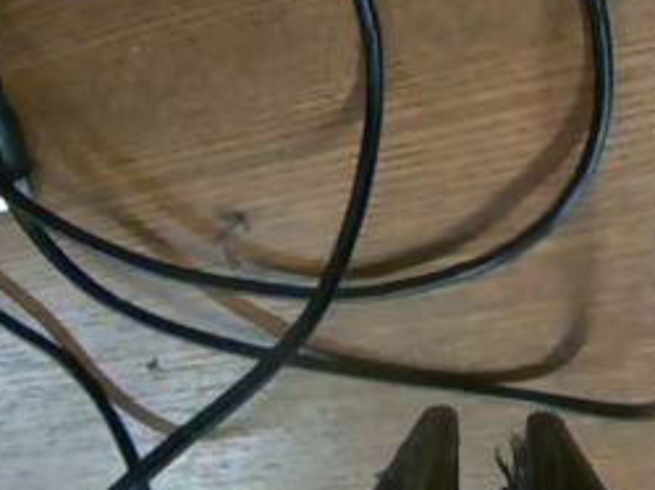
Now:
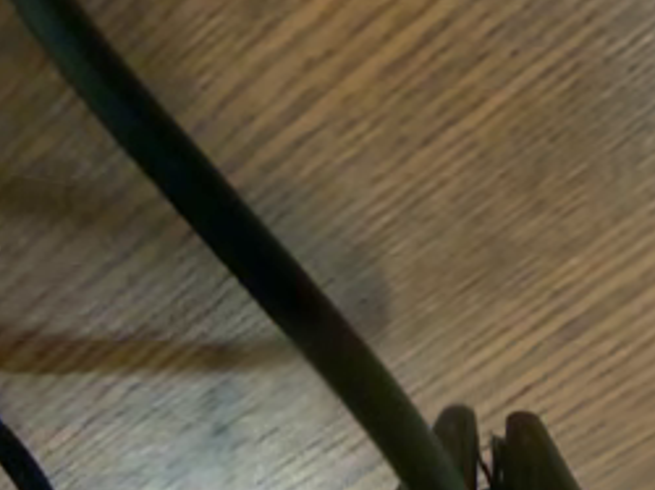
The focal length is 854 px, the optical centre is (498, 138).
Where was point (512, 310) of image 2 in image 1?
out of view
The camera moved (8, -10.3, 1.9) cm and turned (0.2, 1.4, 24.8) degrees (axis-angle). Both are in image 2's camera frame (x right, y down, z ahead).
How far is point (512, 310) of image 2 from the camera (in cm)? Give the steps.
In image 1: out of view, so can't triangulate
Estimated depth ≈ 11.7 cm
